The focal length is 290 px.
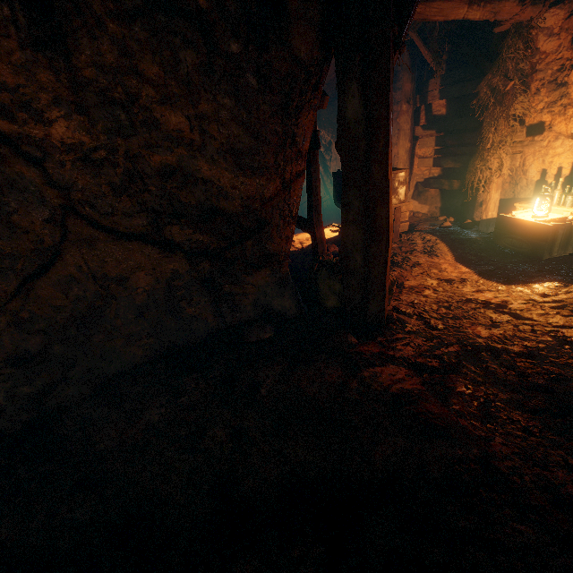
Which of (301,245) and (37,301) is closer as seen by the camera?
(37,301)

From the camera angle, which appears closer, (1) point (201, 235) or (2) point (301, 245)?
(1) point (201, 235)

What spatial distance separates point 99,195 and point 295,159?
2.05 meters

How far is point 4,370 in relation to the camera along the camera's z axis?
2561 millimetres

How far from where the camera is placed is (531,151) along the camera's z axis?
579 centimetres

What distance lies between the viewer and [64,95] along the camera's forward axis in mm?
2271

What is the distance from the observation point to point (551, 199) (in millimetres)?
4809

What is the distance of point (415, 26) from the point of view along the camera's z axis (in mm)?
6145

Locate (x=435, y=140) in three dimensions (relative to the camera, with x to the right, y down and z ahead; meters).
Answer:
(3.82, -3.75, 7.34)

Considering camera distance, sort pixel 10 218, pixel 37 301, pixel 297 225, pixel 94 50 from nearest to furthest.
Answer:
pixel 94 50 < pixel 10 218 < pixel 37 301 < pixel 297 225

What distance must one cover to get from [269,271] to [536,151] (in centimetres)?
609

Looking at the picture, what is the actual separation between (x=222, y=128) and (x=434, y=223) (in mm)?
6593

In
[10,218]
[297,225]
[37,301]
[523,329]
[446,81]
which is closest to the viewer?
[10,218]

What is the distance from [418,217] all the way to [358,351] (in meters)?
6.17

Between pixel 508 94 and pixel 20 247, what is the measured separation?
7.78m

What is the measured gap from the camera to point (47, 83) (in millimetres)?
2215

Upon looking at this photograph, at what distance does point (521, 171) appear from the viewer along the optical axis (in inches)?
241

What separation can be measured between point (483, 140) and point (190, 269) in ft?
20.9

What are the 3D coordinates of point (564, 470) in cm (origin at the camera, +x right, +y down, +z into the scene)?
(191, 126, 196)

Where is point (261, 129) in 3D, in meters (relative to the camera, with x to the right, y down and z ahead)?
(-0.25, -1.60, 2.91)

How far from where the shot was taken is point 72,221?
8.97ft

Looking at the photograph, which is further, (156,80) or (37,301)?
(37,301)

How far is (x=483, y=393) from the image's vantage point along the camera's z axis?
2.63 m
